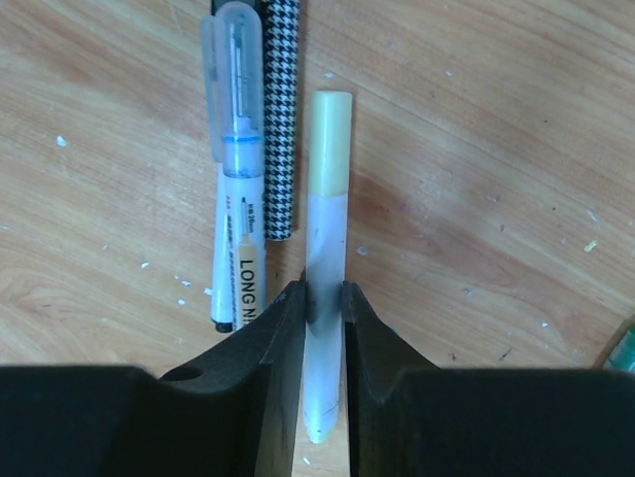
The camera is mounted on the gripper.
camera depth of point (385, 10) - 12.4 cm
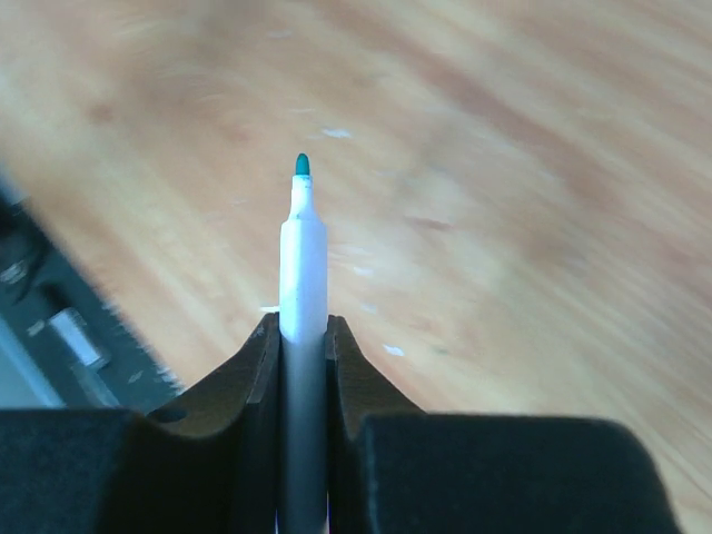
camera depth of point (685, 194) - 20.6 cm
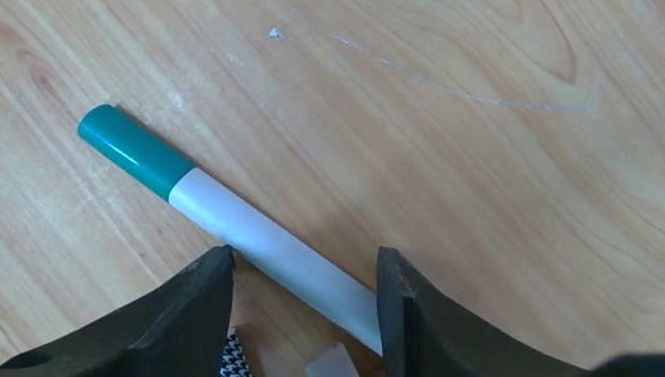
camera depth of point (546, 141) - 14.6 cm
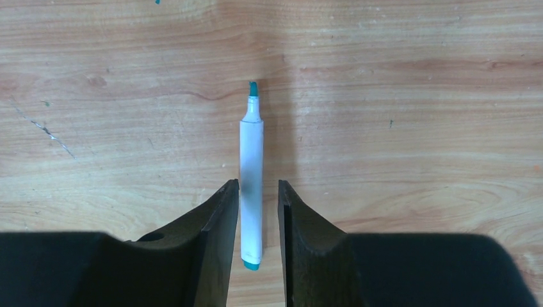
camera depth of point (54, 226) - 16.8 cm
